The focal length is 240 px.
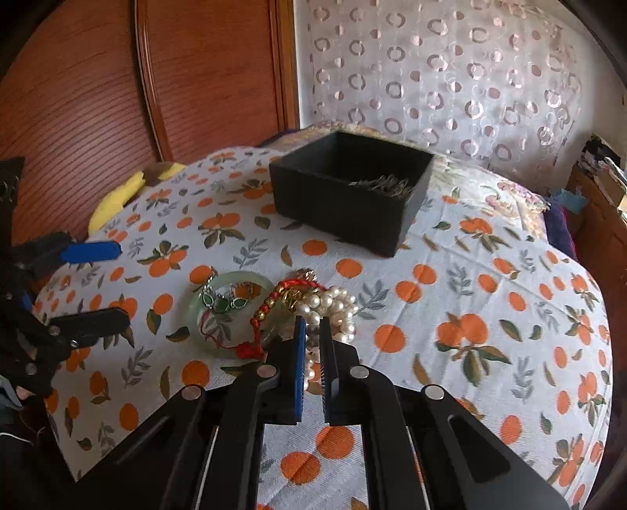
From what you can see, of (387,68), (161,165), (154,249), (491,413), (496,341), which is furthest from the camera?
(387,68)

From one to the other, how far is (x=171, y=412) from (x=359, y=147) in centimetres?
29.9

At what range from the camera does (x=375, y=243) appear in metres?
0.193

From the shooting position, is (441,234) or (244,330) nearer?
(244,330)

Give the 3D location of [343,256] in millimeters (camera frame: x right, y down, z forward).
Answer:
(25, -7, 200)

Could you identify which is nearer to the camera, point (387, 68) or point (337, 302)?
point (337, 302)

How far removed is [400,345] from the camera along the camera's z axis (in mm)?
143

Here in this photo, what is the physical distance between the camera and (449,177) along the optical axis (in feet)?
2.827

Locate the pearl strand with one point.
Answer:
(333, 310)

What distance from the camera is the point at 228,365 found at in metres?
0.139

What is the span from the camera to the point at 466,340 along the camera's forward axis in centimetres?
13.8

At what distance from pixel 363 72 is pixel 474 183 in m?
1.391

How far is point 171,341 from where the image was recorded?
0.490 ft

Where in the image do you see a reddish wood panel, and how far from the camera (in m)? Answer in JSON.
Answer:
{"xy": [204, 79], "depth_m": 0.667}

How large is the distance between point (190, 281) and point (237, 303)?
54mm

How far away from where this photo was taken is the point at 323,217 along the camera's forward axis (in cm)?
20.9

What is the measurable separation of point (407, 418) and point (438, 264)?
15.3 cm

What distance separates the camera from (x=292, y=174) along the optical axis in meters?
0.194

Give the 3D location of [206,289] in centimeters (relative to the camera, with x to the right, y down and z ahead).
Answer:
(-8.5, 2.0, 18.0)
